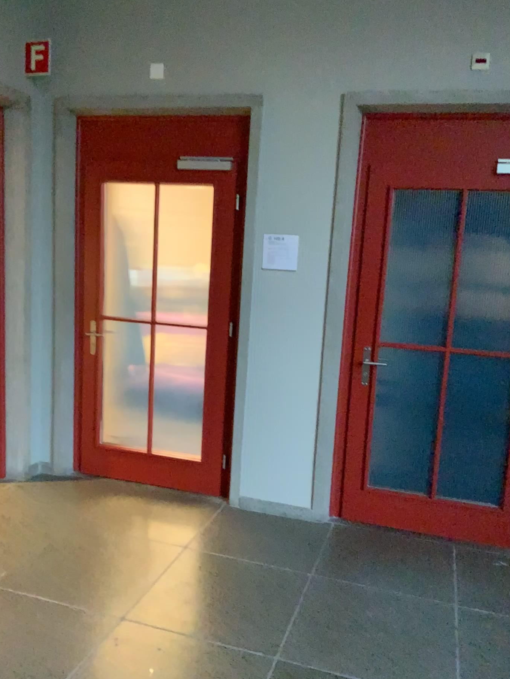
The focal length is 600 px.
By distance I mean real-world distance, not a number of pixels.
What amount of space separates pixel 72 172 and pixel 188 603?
2721 mm

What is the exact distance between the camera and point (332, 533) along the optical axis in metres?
3.42

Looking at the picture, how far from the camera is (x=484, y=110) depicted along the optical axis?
3146 millimetres

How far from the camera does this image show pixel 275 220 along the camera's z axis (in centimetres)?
350

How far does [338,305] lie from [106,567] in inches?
73.6

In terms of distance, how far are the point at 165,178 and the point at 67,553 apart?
87.3 inches

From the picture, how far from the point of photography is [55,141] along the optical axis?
3.88m

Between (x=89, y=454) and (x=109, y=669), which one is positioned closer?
(x=109, y=669)

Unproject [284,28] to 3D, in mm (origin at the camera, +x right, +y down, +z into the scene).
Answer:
(163, -1731, 3348)

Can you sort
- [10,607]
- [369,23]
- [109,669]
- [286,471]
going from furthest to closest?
[286,471]
[369,23]
[10,607]
[109,669]

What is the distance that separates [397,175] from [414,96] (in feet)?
1.36

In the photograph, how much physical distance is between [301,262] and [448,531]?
177 centimetres

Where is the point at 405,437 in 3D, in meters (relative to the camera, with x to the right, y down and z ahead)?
(0.88, 0.57, 3.50)

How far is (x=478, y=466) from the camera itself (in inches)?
134

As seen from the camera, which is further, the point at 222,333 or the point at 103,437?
the point at 103,437

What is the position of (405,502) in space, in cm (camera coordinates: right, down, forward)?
(89, 96, 354)

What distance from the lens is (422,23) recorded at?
3150 millimetres

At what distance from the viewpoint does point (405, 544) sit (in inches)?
131

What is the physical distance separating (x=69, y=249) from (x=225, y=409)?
1486 mm

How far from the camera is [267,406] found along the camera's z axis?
365 centimetres

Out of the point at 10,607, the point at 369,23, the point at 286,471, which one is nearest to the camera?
the point at 10,607

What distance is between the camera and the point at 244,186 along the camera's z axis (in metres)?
3.56

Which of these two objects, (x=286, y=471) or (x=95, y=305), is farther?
(x=95, y=305)
